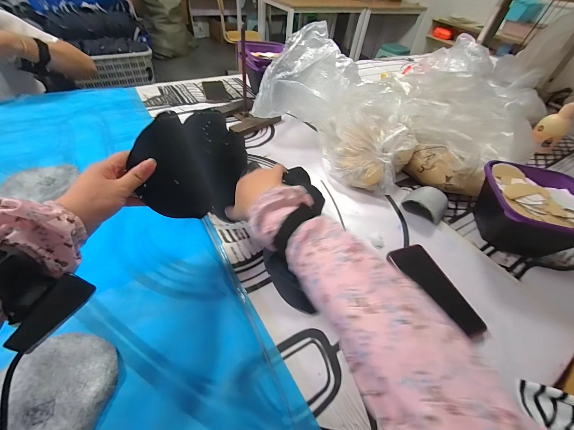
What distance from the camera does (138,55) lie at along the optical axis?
2198 millimetres

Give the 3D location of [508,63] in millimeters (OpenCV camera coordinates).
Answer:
(798, -546, 936)

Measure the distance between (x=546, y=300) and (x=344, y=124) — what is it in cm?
51.6

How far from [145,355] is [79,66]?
1.017m

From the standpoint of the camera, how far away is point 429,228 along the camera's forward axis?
1.809ft

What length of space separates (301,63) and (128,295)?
2.117 feet

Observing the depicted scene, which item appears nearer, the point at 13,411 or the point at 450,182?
the point at 13,411

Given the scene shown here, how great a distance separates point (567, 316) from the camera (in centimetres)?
42.2

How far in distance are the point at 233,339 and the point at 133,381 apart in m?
0.128

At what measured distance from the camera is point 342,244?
252 millimetres

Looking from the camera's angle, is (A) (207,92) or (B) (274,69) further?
(A) (207,92)

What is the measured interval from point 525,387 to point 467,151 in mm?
431

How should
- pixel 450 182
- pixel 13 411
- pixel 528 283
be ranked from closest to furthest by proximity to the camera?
1. pixel 13 411
2. pixel 528 283
3. pixel 450 182

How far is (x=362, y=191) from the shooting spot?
61.3cm

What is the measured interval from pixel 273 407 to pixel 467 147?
0.605 metres

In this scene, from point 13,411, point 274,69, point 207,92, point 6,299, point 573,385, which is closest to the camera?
point 6,299

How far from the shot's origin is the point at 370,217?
0.557 metres

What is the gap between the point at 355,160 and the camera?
612 mm

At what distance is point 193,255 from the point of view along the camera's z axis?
1.476ft

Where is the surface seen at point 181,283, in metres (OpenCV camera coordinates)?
(-0.169, 0.109, 0.413)

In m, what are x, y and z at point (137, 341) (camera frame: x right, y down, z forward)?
(-0.201, 0.171, 0.349)

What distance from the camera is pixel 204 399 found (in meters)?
0.312

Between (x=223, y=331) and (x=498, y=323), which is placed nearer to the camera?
(x=223, y=331)
